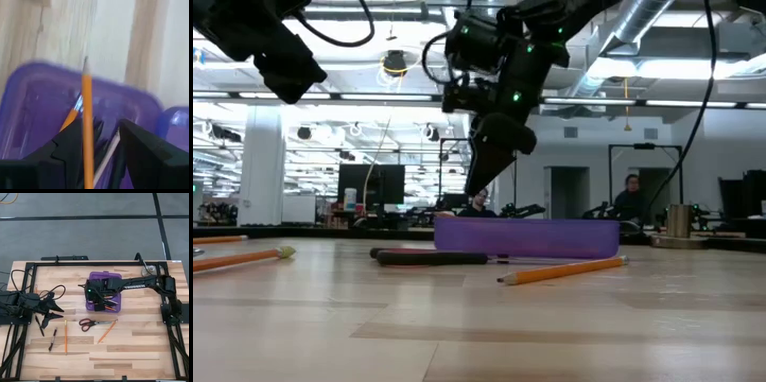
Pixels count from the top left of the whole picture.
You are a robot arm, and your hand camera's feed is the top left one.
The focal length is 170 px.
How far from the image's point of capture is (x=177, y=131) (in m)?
0.206

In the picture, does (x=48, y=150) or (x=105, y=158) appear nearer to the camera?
(x=48, y=150)

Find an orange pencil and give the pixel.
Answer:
(88, 130)

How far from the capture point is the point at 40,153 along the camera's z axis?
61 mm

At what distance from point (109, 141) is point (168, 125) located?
6.2cm

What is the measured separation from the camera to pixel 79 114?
17.0 cm

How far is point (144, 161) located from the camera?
7.3 centimetres

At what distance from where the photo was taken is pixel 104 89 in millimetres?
183

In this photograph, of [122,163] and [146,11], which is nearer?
[122,163]

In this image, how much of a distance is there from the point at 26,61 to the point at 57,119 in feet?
0.213

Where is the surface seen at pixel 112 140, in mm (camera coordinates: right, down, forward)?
(19, 48, 179)

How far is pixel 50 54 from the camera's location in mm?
171

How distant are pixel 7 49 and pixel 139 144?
14.9cm

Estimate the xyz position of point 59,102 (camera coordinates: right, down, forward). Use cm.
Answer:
(-3.5, 0.8, 16.9)

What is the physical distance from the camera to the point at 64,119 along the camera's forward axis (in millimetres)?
170

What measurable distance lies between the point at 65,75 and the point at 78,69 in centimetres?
1.4

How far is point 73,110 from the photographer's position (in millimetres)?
167

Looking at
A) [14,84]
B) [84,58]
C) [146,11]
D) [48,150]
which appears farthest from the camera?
[146,11]
